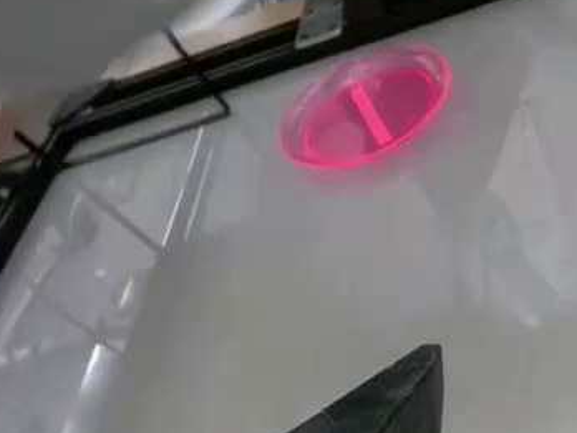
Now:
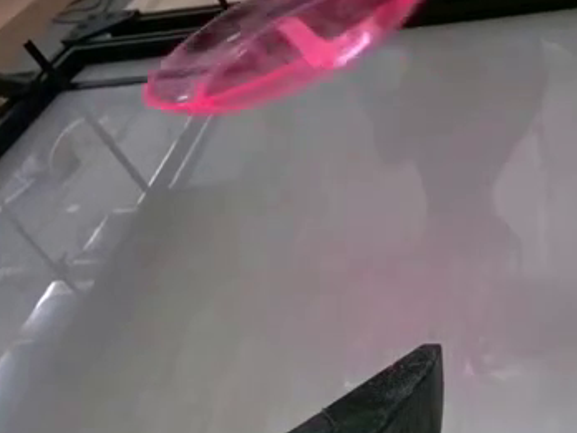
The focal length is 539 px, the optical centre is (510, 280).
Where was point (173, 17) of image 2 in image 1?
[147, 79]
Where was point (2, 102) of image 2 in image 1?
[6, 193]
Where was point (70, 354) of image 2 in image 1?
[124, 411]
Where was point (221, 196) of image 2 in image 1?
[230, 239]
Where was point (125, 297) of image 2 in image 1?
[162, 350]
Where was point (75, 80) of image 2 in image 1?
[68, 158]
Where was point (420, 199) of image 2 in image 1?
[416, 206]
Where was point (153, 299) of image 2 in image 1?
[188, 347]
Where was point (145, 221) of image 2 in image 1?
[165, 275]
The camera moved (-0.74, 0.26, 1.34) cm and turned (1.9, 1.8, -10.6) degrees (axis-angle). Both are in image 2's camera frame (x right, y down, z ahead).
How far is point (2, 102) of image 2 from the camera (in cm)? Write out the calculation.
In image 1: (6, 193)
Lens distortion: too large to triangulate
Depth by eye ≈ 49.7 cm
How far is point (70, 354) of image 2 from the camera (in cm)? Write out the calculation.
In image 1: (124, 411)
Lens distortion: too large to triangulate
Depth by eye ≈ 31.6 cm
